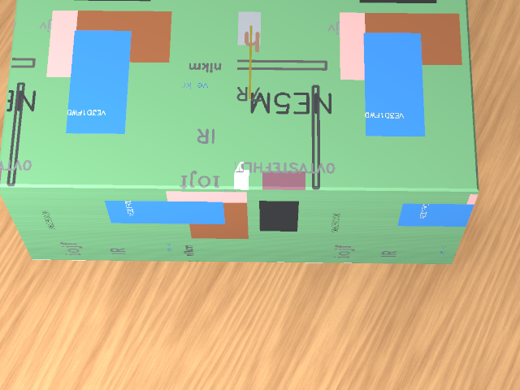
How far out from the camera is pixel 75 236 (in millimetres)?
450

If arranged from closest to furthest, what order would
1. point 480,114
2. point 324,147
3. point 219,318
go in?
1. point 324,147
2. point 219,318
3. point 480,114

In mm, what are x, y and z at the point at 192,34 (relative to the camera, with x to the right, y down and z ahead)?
(-23, -55, 434)

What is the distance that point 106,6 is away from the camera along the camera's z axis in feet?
1.438

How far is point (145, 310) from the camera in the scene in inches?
18.33

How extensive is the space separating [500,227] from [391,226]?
0.200 feet

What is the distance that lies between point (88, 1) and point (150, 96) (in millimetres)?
44

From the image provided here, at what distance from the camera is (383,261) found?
469 millimetres

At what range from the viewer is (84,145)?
417 millimetres

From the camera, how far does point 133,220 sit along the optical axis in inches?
17.18

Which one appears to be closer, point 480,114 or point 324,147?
point 324,147

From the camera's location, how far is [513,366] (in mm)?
456

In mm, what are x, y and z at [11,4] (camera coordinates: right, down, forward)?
(-103, -79, 520)

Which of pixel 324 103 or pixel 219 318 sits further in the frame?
pixel 219 318

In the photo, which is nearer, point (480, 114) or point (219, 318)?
point (219, 318)

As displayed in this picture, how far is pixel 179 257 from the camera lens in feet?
1.539

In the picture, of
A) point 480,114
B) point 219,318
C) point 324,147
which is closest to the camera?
point 324,147

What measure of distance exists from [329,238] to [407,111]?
5.7 cm

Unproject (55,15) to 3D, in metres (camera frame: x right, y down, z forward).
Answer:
(-0.071, -0.062, 0.437)

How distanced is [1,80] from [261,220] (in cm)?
13.8

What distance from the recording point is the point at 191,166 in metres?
0.413

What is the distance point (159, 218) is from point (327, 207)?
59mm
